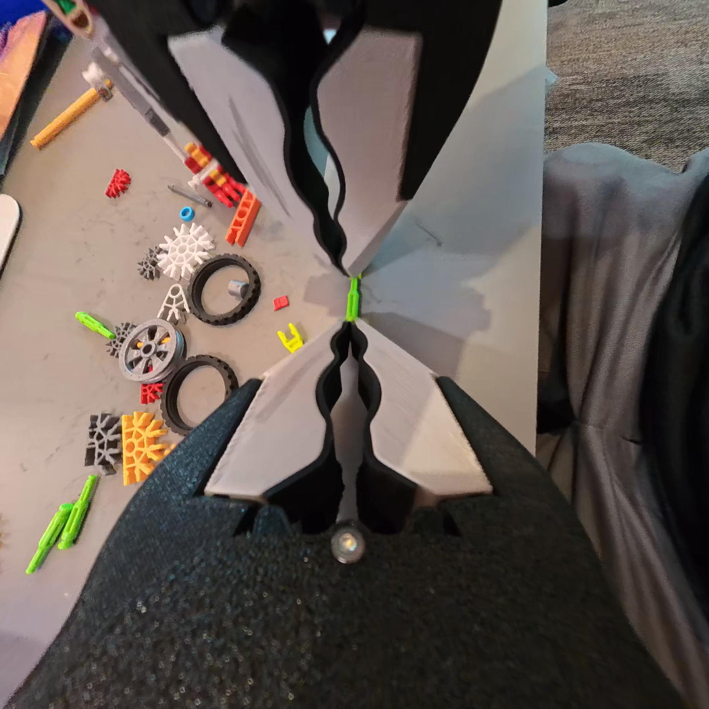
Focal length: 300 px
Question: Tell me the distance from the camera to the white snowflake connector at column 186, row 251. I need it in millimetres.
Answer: Approximately 187 millimetres.

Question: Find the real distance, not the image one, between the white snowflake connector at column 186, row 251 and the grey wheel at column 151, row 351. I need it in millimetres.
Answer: Approximately 66 millimetres.

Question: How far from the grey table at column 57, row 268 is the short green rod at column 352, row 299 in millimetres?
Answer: Approximately 225 millimetres.

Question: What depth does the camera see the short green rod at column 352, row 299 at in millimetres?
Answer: Approximately 157 millimetres.

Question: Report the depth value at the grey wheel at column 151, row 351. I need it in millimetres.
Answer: Approximately 172 millimetres.

